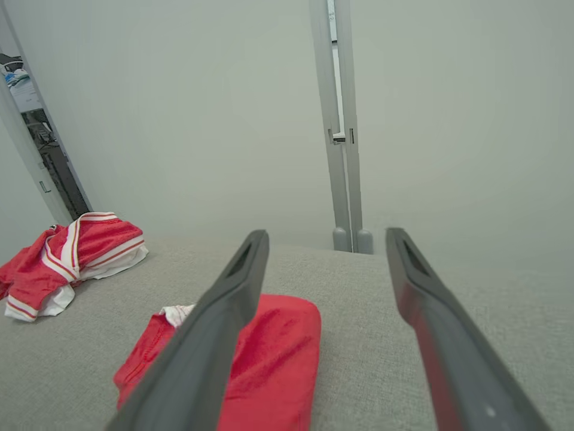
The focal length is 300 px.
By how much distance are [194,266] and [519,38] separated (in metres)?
0.68

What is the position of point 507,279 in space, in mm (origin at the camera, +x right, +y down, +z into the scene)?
(274, 80, 339)

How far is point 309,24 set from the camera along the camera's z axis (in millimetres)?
616

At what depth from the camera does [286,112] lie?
0.72 metres

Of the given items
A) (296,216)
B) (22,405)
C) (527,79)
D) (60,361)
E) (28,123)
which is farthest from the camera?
(28,123)

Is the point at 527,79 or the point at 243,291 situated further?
the point at 527,79

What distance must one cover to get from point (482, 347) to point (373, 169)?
26.14 inches

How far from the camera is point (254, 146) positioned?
0.81 meters

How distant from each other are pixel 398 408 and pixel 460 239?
55.2cm

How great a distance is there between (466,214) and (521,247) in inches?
5.51

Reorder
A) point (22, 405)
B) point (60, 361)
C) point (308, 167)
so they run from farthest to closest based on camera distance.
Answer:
point (308, 167), point (60, 361), point (22, 405)

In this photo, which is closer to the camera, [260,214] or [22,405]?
[22,405]

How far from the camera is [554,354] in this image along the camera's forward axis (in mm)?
234

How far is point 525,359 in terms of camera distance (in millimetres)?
237

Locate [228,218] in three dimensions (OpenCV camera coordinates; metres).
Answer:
(-0.182, 0.011, 0.962)

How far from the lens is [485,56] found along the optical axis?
49.7 cm

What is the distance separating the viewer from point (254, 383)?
0.749ft

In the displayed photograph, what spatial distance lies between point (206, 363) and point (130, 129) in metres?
1.07

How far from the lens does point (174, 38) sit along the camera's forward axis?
767 millimetres

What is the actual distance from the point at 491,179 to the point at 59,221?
3.961ft

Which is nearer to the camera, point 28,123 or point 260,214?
point 260,214

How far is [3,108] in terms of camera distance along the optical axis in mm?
841

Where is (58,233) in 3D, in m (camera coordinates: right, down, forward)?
(-0.375, 0.029, 0.515)
